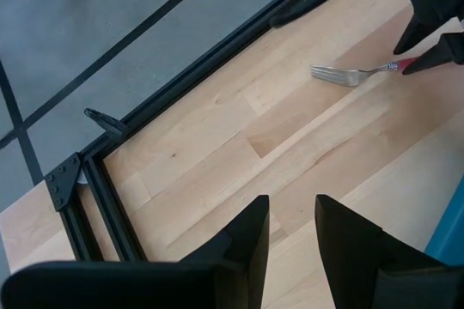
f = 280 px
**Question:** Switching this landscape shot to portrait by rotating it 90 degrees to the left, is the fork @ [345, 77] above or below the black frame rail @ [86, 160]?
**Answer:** above

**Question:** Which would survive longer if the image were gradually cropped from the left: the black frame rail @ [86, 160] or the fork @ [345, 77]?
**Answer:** the fork

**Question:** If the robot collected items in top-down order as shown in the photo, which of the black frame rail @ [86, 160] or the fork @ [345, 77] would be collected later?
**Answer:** the black frame rail

